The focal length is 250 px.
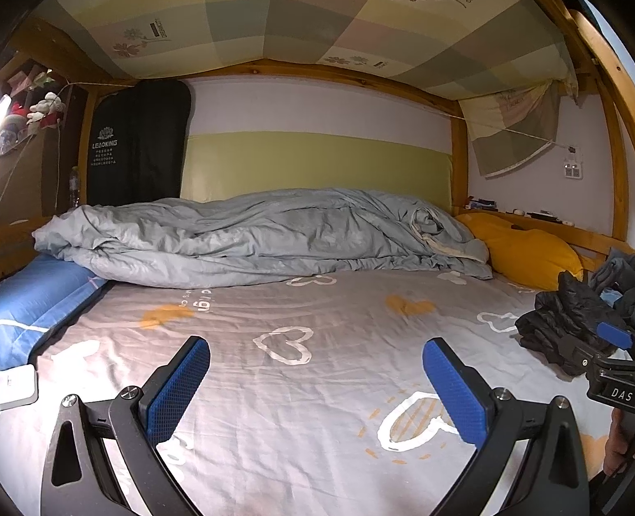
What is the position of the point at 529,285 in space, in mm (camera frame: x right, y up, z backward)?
(809, -97, -710)

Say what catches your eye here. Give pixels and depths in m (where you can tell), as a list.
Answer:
- bunched grey duvet [254, 238]: 0.761 m
- blue pillow [32, 303]
- grey heart-print bedsheet [307, 320]: 0.544 m
- jacket [562, 320]

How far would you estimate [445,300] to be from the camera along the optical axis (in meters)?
0.634

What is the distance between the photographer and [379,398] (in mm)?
308

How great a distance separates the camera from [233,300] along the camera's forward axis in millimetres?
617

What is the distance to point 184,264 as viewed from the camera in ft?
2.105

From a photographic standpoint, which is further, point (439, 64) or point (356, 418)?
point (439, 64)

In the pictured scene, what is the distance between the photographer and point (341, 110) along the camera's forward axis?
1088 millimetres

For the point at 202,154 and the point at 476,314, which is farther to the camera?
the point at 202,154

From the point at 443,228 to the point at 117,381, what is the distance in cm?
111.3

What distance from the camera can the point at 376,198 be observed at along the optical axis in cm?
107.6

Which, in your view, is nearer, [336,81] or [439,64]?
[439,64]

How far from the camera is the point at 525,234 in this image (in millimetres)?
747

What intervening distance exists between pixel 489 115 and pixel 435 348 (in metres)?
1.446

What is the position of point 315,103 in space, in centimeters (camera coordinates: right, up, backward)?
(-0.8, 74.1, -105.0)

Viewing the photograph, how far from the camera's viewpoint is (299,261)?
798mm

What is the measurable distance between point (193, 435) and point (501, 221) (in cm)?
128.6

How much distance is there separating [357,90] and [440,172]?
0.664 meters
